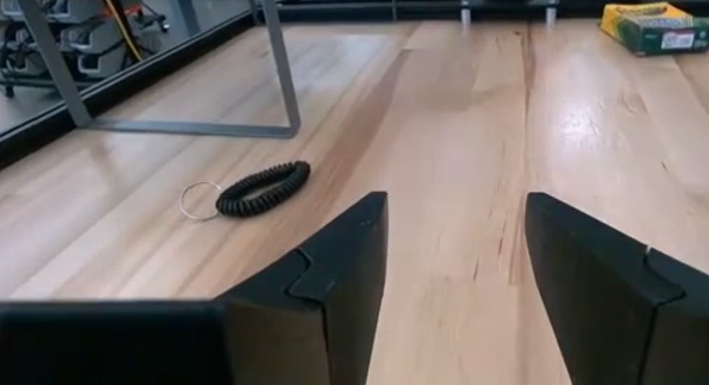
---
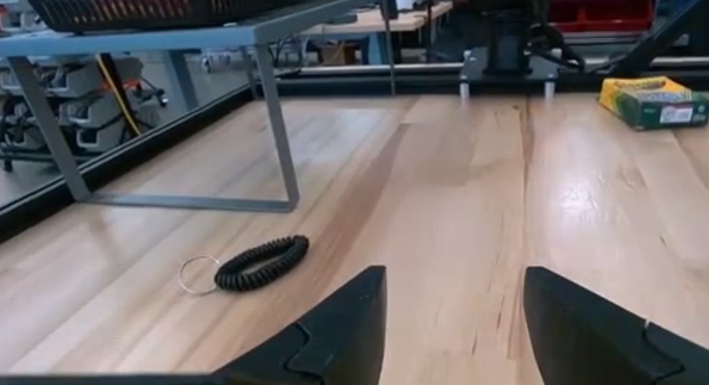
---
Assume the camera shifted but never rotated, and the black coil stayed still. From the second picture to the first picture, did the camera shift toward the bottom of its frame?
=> yes
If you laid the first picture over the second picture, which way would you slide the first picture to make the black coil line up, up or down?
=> down
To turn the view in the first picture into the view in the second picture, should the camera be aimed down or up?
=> up
